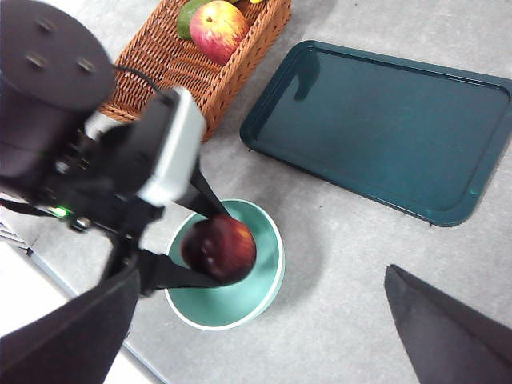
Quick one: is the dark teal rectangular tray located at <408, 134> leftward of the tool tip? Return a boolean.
False
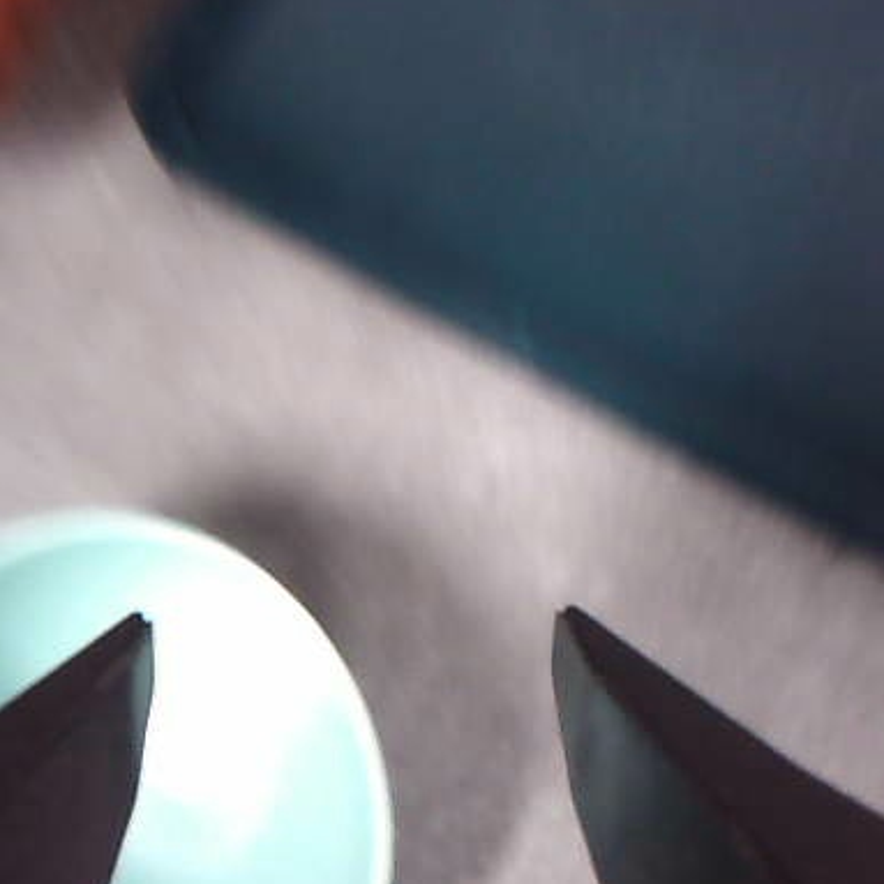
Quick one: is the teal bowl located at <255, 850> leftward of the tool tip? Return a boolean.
True
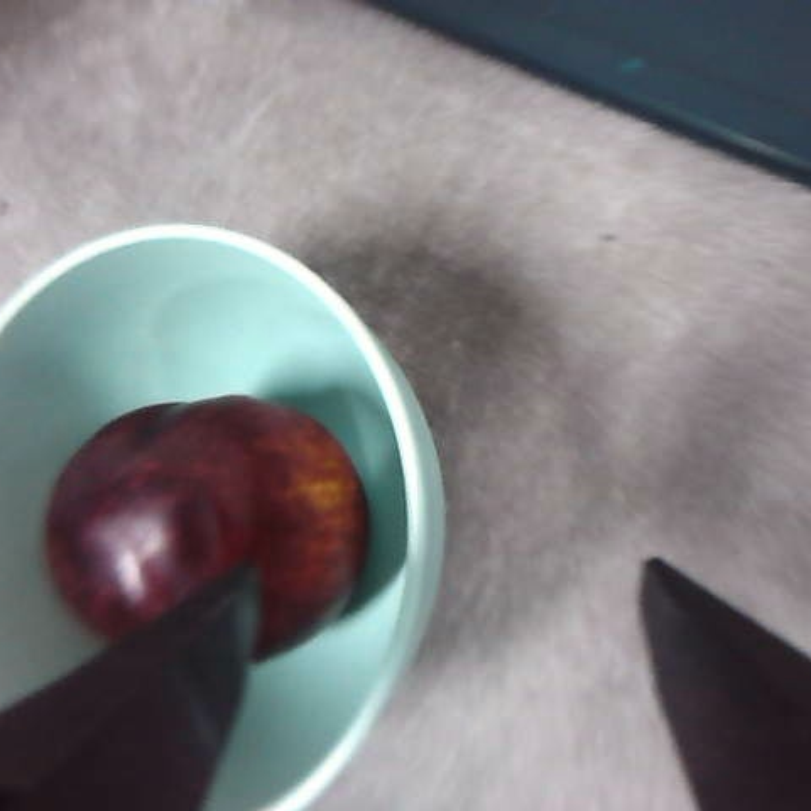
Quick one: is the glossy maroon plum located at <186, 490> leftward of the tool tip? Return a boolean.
True
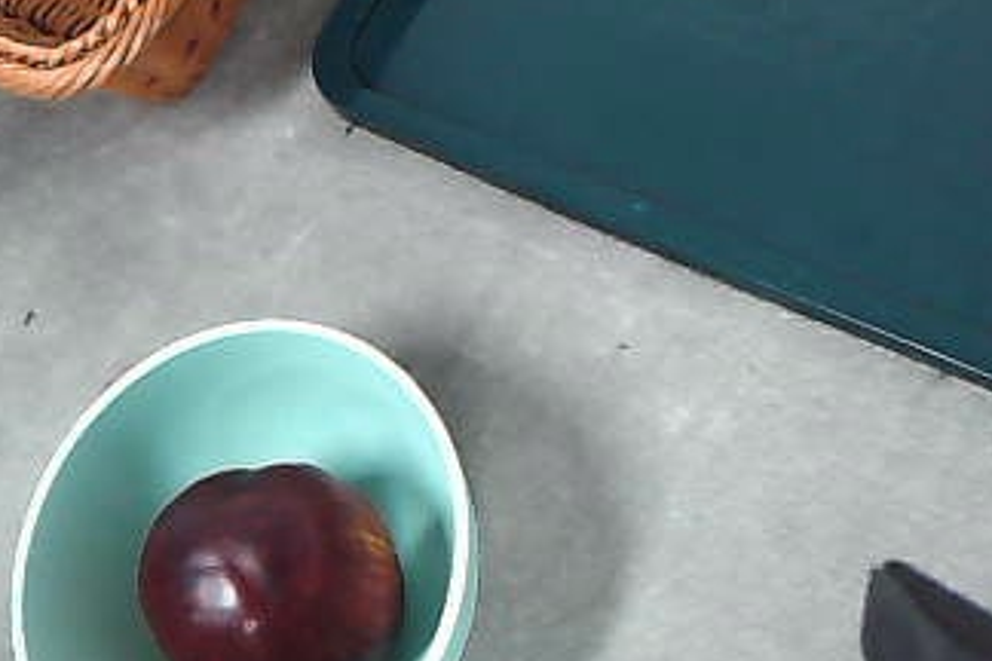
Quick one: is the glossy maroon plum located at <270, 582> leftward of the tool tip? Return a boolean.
True
